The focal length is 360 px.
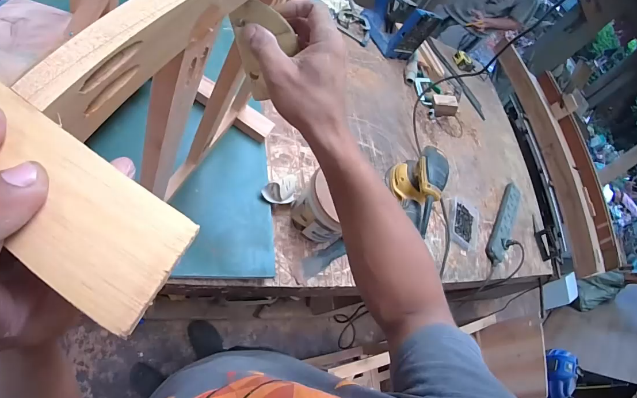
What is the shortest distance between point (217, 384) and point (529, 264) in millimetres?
1118

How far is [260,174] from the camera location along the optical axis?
0.633 m

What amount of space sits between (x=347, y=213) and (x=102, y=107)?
0.258 meters

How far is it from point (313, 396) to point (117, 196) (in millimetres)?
244

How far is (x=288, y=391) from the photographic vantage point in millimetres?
290

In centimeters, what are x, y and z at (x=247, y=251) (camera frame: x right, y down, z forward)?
(-11.3, 8.4, 55.7)

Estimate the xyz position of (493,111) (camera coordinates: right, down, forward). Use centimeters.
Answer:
(73.5, -35.9, 131.0)

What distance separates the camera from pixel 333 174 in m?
0.334

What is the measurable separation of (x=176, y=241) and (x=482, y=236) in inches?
39.67

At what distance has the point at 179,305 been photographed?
1038 millimetres

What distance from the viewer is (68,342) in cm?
100.5

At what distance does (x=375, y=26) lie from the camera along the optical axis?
1076 mm

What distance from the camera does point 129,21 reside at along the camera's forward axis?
11.4cm

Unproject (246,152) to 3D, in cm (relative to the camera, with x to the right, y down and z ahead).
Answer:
(-13.0, -8.6, 63.8)

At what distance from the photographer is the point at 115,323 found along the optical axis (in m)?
0.078

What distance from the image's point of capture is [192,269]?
0.536 m
